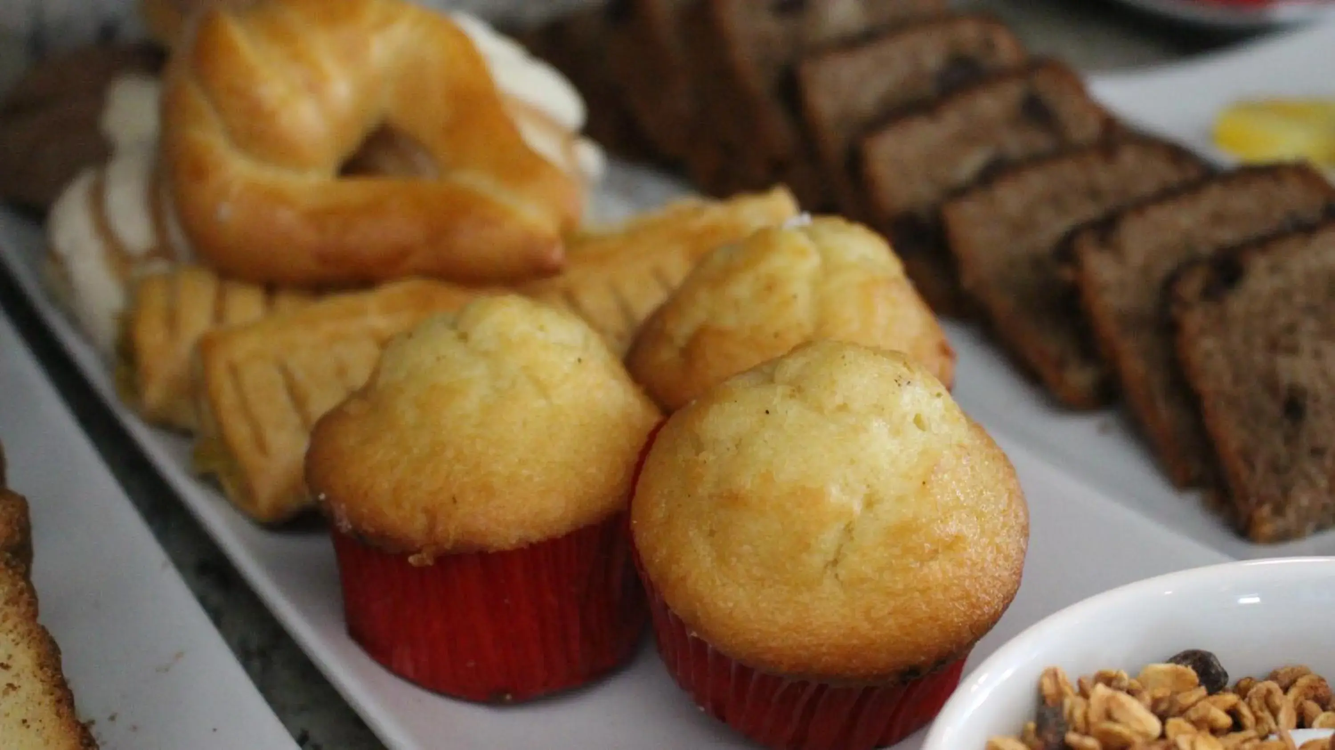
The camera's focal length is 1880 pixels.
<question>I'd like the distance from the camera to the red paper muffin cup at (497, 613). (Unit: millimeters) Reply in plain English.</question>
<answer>The camera is separated from the red paper muffin cup at (497, 613) by 346 millimeters.</answer>
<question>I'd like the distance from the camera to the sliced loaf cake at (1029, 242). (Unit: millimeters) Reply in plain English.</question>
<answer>The camera is separated from the sliced loaf cake at (1029, 242) by 491 millimeters.</answer>
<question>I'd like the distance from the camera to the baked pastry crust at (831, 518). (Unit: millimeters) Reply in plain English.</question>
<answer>The camera is separated from the baked pastry crust at (831, 518) by 315 millimeters.</answer>
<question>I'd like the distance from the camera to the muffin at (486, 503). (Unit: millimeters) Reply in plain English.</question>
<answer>The camera is separated from the muffin at (486, 503) by 337 millimeters.</answer>
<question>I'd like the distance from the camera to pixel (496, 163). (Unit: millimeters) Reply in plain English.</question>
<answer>The camera is separated from pixel (496, 163) by 433 millimeters.</answer>
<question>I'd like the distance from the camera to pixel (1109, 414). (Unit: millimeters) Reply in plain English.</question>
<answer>The camera is separated from pixel (1109, 414) by 455 millimeters.</answer>
